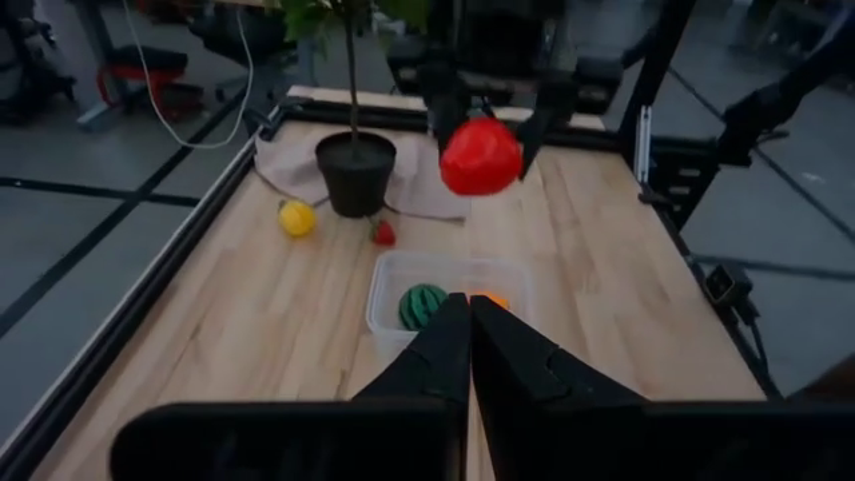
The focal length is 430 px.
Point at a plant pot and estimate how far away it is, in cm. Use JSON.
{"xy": [354, 166], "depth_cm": 63.9}
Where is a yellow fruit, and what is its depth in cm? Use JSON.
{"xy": [295, 211], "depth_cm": 61.7}
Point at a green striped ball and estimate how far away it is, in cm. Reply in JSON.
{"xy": [422, 298], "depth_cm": 48.2}
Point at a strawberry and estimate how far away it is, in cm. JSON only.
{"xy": [381, 233], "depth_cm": 62.8}
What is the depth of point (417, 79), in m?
0.360
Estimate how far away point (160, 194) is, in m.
2.036
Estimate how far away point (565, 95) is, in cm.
32.6
